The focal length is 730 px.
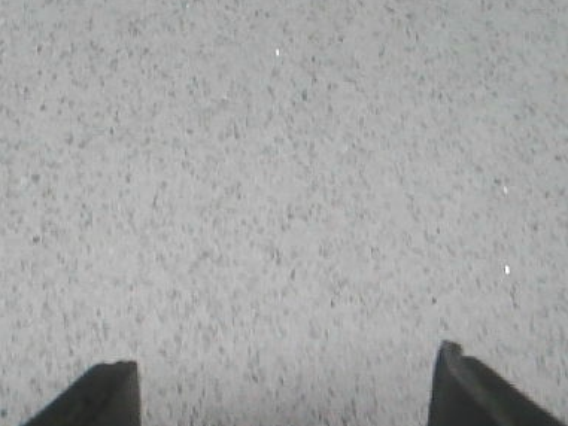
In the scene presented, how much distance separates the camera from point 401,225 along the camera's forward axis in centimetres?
30.6

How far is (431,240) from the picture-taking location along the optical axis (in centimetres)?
30.4

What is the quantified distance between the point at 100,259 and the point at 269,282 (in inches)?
2.66

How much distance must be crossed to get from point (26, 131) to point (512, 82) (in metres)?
0.221

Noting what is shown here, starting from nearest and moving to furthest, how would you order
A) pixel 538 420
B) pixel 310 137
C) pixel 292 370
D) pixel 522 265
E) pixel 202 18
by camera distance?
1. pixel 538 420
2. pixel 292 370
3. pixel 522 265
4. pixel 310 137
5. pixel 202 18

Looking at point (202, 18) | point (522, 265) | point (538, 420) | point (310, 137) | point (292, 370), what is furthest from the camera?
point (202, 18)

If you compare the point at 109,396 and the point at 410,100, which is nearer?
the point at 109,396

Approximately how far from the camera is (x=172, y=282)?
0.944 ft

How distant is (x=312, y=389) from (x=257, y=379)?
21mm

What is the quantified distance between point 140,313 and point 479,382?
19.6cm

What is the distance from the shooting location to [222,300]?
28.6cm

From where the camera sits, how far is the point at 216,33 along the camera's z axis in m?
0.349

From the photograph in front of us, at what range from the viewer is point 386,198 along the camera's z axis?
312 millimetres

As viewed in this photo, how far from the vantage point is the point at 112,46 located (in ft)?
1.121

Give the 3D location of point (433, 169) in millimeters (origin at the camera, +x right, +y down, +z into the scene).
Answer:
(65, -19, 320)

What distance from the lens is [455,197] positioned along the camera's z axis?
12.38 inches

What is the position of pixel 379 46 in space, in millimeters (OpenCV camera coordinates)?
(45, -79, 352)

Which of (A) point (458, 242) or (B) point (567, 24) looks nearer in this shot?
(A) point (458, 242)

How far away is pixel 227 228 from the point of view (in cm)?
30.1

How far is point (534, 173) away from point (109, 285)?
0.188 metres

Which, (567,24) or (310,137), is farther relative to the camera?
(567,24)

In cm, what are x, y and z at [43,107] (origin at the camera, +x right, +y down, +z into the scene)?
(-10.5, -4.6, 32.3)

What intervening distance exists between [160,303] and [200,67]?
0.116 metres
